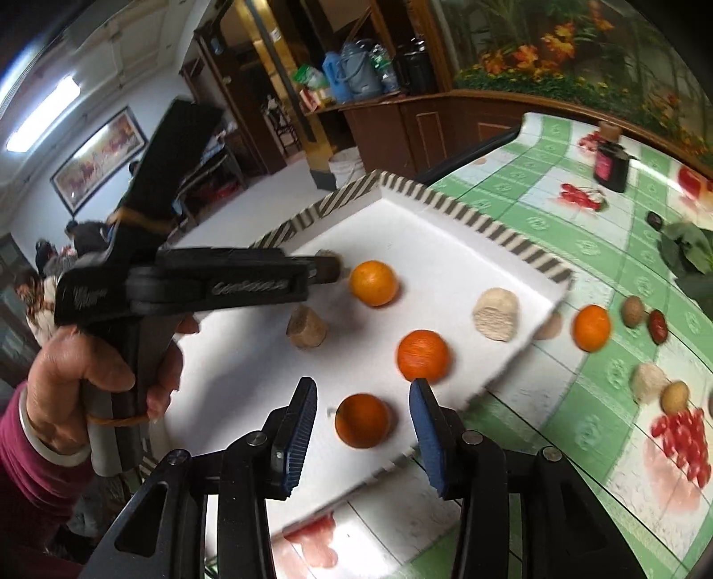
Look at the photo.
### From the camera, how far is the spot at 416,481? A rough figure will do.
132 mm

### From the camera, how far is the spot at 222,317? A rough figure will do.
253 mm

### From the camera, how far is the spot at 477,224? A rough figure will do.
197 mm

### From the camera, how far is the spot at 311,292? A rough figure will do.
238 mm

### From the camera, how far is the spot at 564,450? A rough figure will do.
111 mm

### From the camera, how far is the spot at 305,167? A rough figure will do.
2870 mm

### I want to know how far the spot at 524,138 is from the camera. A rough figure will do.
352 mm

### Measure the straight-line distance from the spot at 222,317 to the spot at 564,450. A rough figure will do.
302 mm

